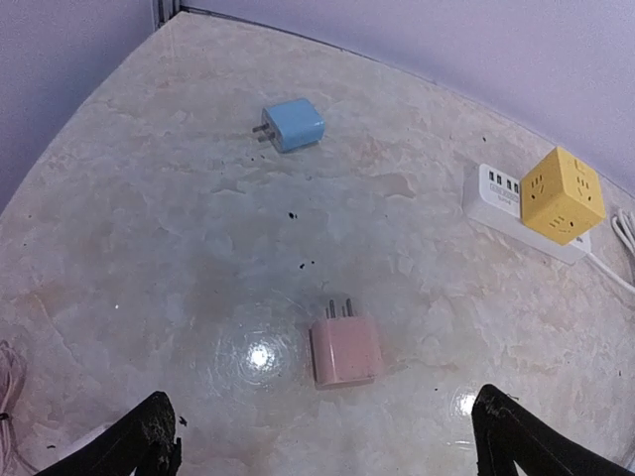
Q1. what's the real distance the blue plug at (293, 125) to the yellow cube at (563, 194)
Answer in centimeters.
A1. 23.5 cm

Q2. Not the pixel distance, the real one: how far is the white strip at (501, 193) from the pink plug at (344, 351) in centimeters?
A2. 21.1 cm

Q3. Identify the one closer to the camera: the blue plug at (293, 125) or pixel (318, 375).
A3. Pixel (318, 375)

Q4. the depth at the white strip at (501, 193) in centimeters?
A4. 29.9 cm

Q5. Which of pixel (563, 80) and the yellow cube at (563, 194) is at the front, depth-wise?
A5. The yellow cube at (563, 194)

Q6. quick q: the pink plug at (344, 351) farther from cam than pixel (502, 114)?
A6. No

